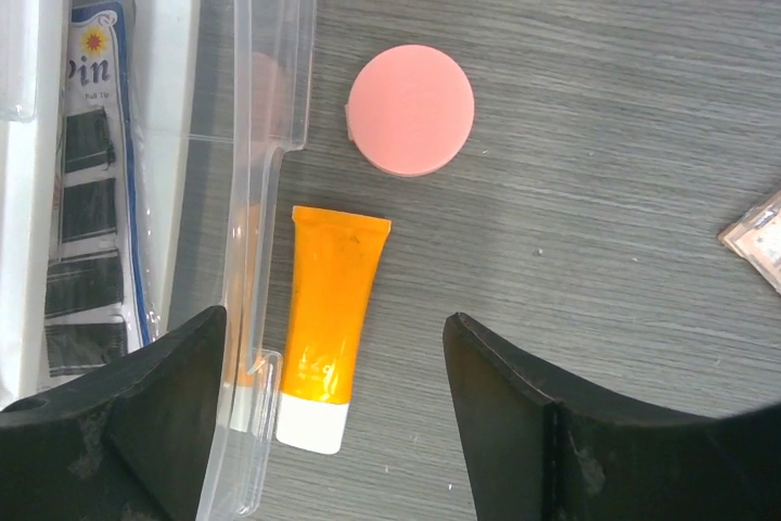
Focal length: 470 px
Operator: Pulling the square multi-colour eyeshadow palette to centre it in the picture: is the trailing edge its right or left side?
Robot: Right
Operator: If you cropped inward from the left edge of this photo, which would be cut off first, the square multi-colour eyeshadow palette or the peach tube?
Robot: The peach tube
